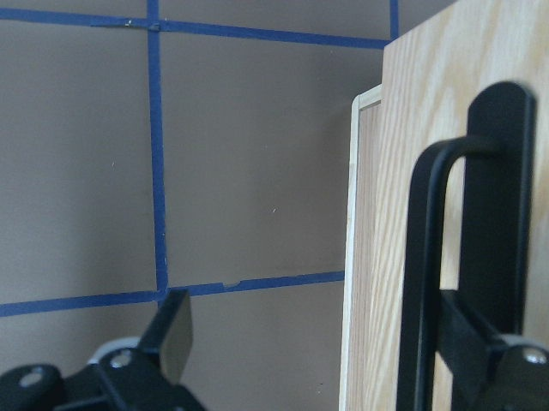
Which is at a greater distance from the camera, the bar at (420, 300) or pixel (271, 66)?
pixel (271, 66)

